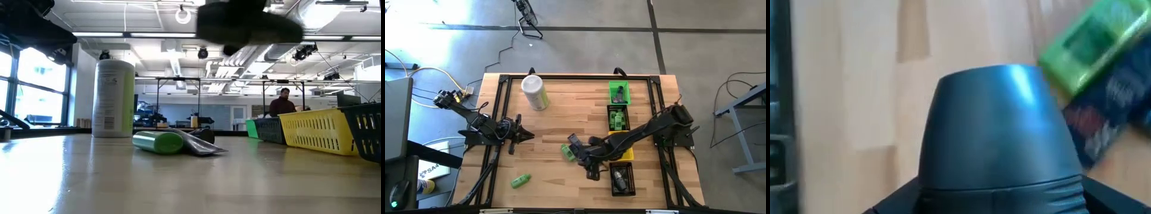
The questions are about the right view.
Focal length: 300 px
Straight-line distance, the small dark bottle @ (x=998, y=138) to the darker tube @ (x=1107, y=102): 15.0 cm.
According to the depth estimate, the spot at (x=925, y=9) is 26.0 cm from the camera.
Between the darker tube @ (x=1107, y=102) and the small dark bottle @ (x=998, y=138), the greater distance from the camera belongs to the darker tube.
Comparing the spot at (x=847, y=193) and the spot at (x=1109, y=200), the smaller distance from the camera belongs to the spot at (x=1109, y=200).
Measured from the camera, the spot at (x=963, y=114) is 8.1 cm away.
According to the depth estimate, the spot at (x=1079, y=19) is 20.7 cm from the camera.
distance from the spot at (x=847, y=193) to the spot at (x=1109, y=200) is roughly 23.0 cm
